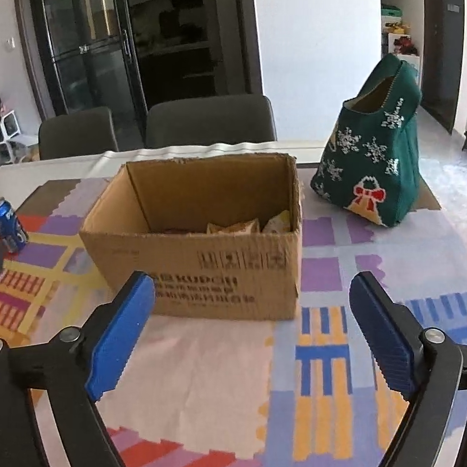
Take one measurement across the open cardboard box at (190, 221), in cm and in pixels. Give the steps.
True size ≈ 20.4 cm
Opposite edges: (190, 158), (190, 317)
Size in the image = 317 − 158 = 159 px
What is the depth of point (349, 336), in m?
0.30
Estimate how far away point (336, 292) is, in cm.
36.1
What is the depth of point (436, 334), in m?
0.07
